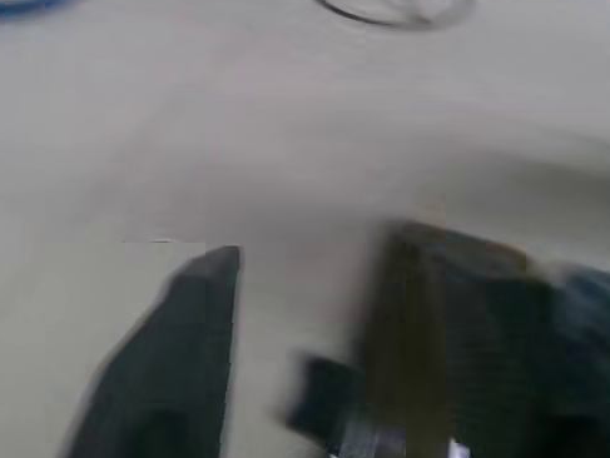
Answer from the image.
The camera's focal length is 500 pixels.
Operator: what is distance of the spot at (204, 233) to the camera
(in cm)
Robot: 26.0
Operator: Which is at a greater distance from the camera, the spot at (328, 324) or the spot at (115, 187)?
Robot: spot at (115, 187)
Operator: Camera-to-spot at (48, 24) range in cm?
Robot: 40.7
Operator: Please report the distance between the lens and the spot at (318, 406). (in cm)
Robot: 20.5
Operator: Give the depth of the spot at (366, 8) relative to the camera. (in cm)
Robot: 45.5
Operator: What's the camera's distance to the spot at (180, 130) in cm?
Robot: 32.2
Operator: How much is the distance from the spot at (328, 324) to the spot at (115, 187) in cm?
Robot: 14.7
